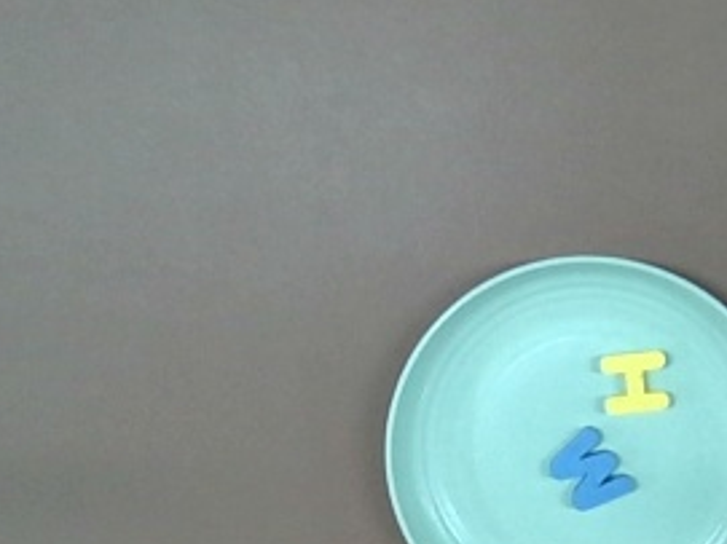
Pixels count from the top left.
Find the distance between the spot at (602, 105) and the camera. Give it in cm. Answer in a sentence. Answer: The camera sees the spot at (602, 105) at a depth of 50.3 cm.
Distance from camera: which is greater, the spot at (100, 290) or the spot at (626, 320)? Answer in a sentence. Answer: Between the spot at (100, 290) and the spot at (626, 320), the more distant from the lens is the spot at (100, 290).
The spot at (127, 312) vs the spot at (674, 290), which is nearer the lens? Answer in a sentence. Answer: Between the spot at (674, 290) and the spot at (127, 312), the nearer to the camera turns out to be the spot at (674, 290).
